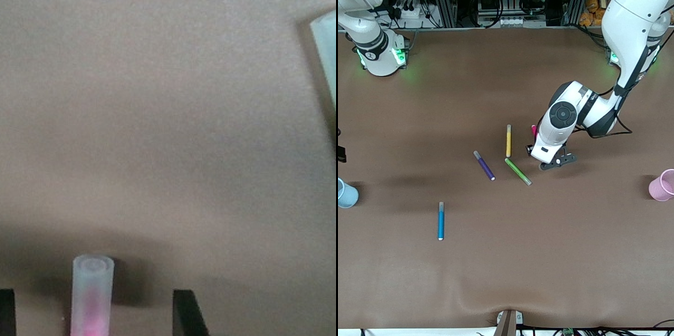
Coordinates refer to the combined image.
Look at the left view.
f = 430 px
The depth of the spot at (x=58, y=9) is 0.138 metres.
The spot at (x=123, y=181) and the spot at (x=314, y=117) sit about 0.072 metres from each other.
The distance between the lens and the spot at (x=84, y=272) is 0.161 metres.
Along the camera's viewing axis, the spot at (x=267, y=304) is 0.184 metres out.
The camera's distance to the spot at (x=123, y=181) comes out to 0.160 metres.
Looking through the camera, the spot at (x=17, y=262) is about 0.166 metres away.
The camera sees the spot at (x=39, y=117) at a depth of 0.149 metres.
